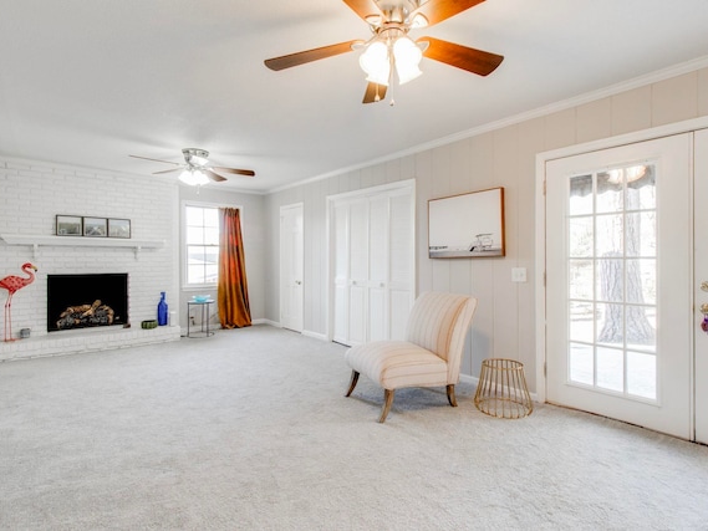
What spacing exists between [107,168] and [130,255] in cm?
124

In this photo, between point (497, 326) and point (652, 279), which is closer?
point (652, 279)

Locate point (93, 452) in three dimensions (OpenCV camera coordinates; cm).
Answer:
(-159, 114, 246)

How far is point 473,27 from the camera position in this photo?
2191 mm

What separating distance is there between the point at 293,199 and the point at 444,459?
500 cm

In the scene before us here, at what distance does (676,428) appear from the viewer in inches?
105

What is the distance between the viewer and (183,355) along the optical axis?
498cm

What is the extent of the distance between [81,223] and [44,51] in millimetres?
3647

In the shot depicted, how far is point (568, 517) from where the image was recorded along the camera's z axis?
1.85 meters

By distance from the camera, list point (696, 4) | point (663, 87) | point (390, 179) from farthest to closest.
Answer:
point (390, 179) → point (663, 87) → point (696, 4)

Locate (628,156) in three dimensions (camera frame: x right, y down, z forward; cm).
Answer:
(194, -77, 288)

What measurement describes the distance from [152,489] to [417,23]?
8.46 feet

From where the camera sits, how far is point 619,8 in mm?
2018

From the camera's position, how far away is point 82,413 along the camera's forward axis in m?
3.08

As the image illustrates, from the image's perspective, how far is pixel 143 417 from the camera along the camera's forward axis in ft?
9.89

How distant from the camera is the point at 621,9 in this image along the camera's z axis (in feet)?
6.65

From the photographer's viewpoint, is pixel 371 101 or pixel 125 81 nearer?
pixel 371 101

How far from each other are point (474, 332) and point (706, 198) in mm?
1975

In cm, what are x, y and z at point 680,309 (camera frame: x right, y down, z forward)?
(212, 28, 266)

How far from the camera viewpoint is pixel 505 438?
2.67m

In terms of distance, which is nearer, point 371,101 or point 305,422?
point 371,101

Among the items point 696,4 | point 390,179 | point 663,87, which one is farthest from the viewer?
point 390,179

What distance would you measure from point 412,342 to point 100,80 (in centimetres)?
308
